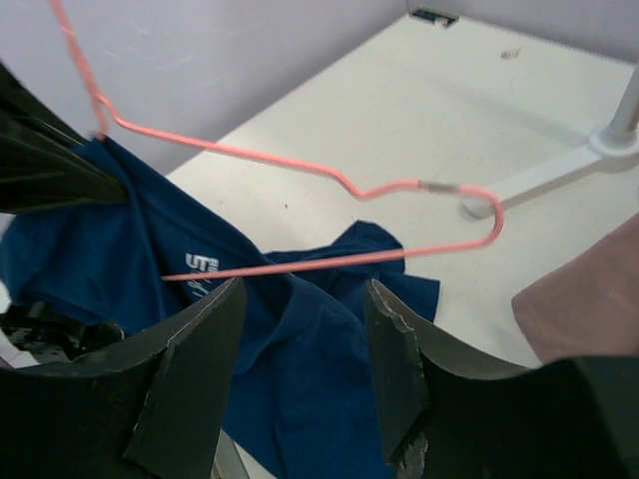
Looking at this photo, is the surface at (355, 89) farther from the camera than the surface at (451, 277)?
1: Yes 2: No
1: Yes
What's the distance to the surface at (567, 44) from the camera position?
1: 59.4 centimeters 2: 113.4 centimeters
1: 59.4 centimeters
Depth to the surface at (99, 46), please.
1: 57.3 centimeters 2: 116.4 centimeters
1: 57.3 centimeters
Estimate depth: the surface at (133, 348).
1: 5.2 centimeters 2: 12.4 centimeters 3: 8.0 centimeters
3: 8.0 centimeters
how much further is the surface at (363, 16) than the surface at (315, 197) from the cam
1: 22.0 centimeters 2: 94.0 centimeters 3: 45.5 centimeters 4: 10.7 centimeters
1: 22.0 centimeters
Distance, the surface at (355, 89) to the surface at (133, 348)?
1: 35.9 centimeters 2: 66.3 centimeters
2: 66.3 centimeters
